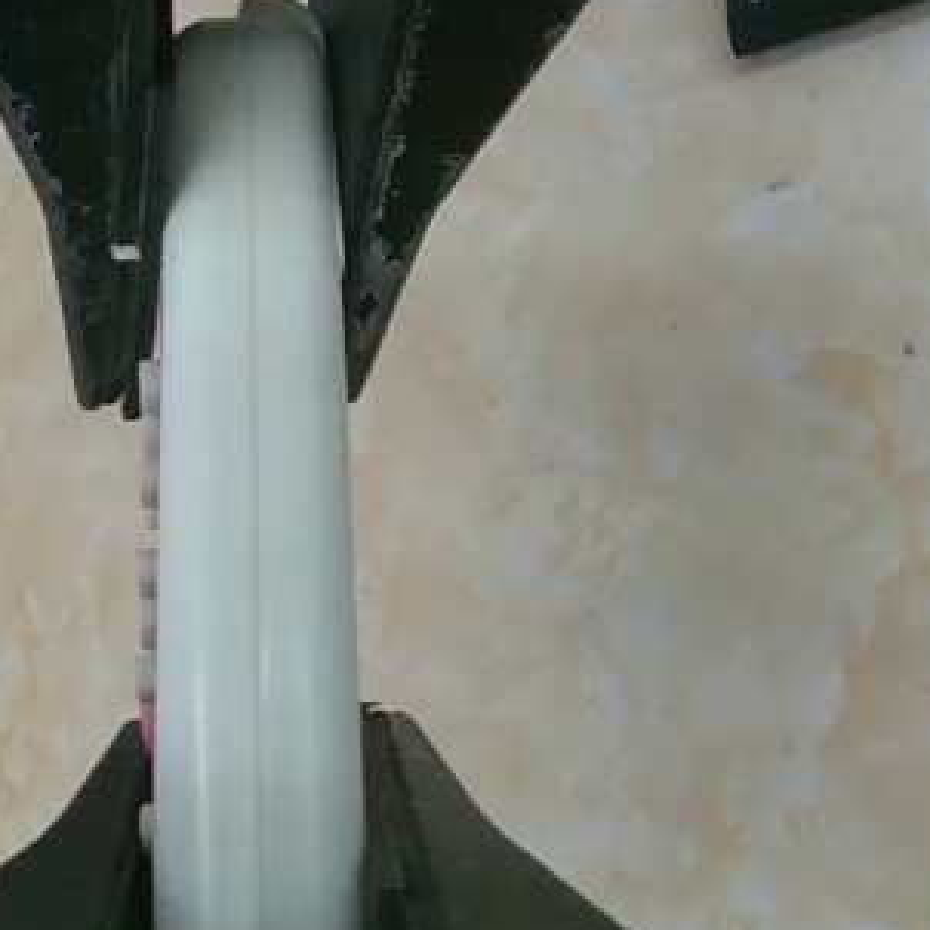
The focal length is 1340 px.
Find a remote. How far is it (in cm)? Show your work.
Pixel: (260, 546)
Edge pixels: (140, 660), (356, 653)
Size in the image = √((356 − 140)² + (660 − 653)²) = 216 px
Actual size ≈ 1.7 cm
Distance from the camera = focal length × actual size ÷ size in the image = 1340 × 1.7 ÷ 216 = 10.5 cm
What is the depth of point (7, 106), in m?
0.111
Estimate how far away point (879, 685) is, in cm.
30.1
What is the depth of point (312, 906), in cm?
9.6
